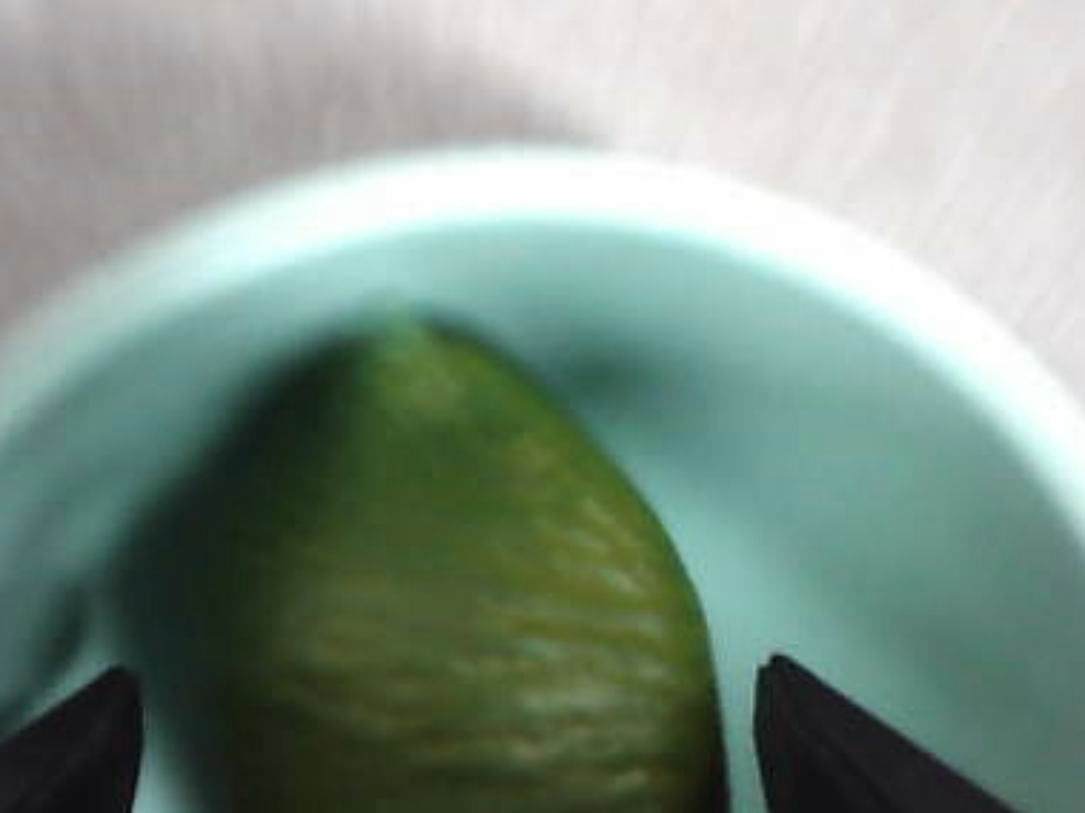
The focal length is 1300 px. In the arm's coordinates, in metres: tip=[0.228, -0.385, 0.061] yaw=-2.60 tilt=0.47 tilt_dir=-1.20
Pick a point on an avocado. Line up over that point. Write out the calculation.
Avocado: pixel (462, 702)
Spot straight below the gripper: (464, 700)
Offset right in the picture ~ -0.003 m
Offset up in the picture ~ 0.002 m
Picture right, in the arm's axes = (cos(yaw), sin(yaw)) = (cos(-2.60), sin(-2.60)) = (-0.857, -0.516)
Picture up, in the arm's axes = (-sin(yaw), cos(yaw)) = (0.516, -0.857)
Move = offset right * picture right + offset up * picture up = -0.003 * (-0.857, -0.516) + 0.002 * (0.516, -0.857) = (0.004, 0.000) m
Target = tip + move = (0.228, -0.385) + (0.004, 0.000) = (0.232, -0.385) m
Distance to move = sqrt(0.004**2 + 0.000**2) = 0.004 m
Lined up before the move (within 0.02 m)? 0.004 < 0.02, so yes
